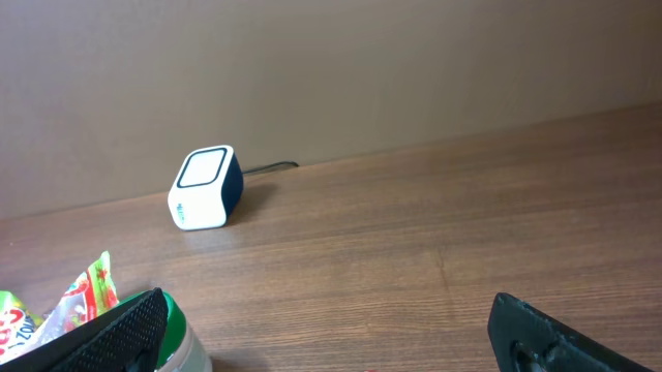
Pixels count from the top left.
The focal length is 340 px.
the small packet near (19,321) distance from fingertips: 16 inches.
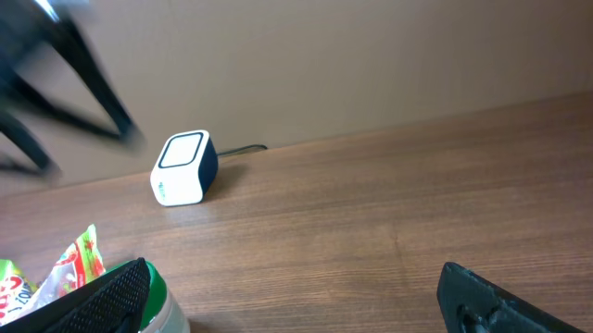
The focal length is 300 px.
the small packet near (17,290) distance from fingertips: 16 inches.
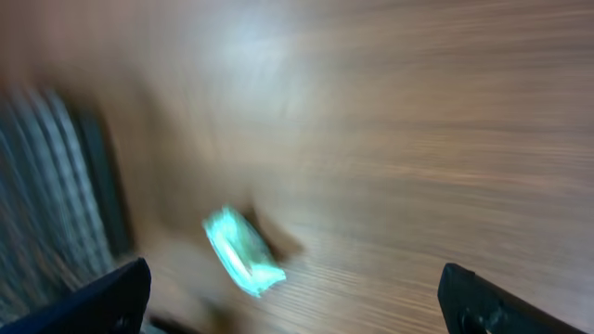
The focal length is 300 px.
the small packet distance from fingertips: 12 inches.
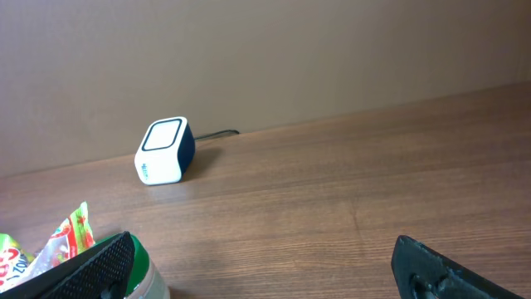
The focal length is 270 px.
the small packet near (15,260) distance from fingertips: 16 inches.
